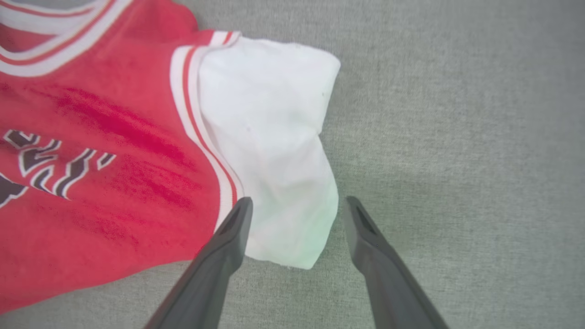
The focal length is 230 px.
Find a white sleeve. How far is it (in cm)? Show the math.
Pixel: (267, 79)
Opposite edges: (267, 260), (269, 41)
Span in the image = √((269 - 267)² + (260 - 41)²) = 219 px
Real span ≈ 12.0 cm
Depth = focal length × real span / span in the image = 230 × 12.0 / 219 = 12.6 cm
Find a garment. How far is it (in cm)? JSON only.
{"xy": [155, 129], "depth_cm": 12.9}
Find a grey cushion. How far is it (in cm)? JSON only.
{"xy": [454, 135], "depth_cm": 14.4}
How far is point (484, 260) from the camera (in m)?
0.139
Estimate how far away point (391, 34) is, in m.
0.150
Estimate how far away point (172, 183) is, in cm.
13.4
